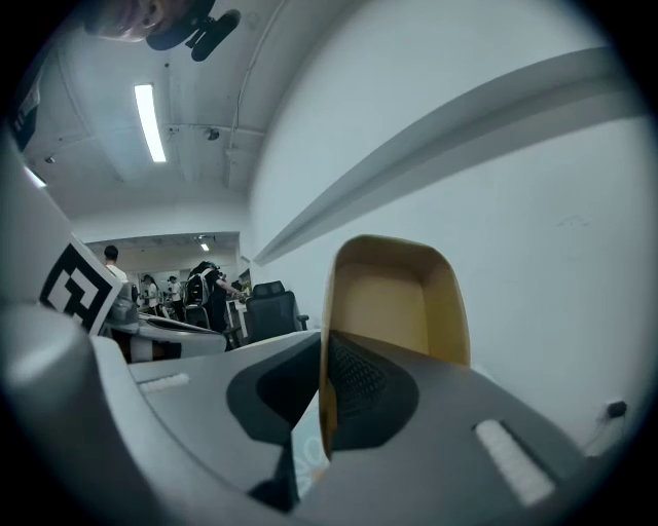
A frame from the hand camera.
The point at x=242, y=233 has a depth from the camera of 3.11 m.
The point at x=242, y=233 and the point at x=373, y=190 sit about 3.21 m from each other.
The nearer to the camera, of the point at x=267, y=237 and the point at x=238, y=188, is the point at x=267, y=237.
